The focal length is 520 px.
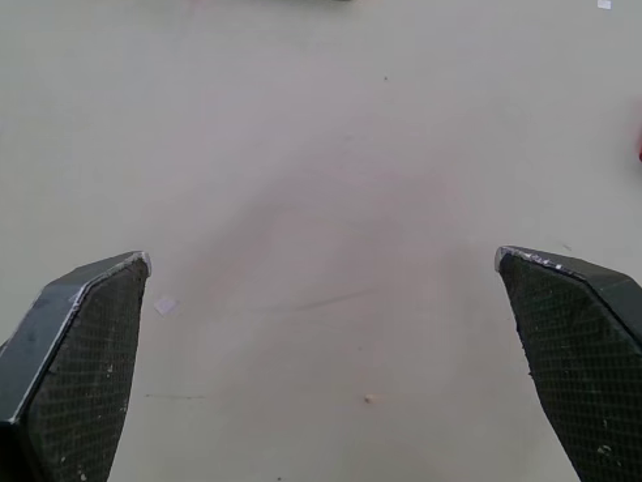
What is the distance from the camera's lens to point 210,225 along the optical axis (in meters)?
0.157

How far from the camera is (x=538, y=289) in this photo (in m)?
0.091

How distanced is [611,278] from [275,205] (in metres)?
0.101

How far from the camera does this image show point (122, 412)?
82 mm

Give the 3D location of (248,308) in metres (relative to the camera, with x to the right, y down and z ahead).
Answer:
(-0.020, 0.019, 0.144)

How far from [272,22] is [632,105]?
0.421 feet

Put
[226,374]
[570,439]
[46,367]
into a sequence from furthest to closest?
[226,374] → [570,439] → [46,367]

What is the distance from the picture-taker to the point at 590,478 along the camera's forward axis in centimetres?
7.6

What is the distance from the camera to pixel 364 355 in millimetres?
134

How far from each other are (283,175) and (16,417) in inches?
4.75

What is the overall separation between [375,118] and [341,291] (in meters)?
0.063

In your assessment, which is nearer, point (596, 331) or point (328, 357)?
point (596, 331)

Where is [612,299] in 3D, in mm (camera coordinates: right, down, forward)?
(40, 8, 73)

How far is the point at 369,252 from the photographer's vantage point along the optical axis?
0.150m

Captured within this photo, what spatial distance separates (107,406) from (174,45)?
15.6 centimetres

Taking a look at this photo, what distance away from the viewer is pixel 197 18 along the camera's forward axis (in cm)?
19.8

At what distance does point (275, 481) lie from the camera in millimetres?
116

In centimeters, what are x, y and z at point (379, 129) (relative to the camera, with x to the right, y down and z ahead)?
(1.9, -3.7, 17.1)

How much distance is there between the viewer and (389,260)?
148 mm

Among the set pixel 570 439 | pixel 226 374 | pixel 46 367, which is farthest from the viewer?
pixel 226 374

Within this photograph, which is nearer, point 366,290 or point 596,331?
point 596,331

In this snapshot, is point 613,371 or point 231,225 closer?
point 613,371

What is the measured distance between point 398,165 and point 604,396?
0.339ft
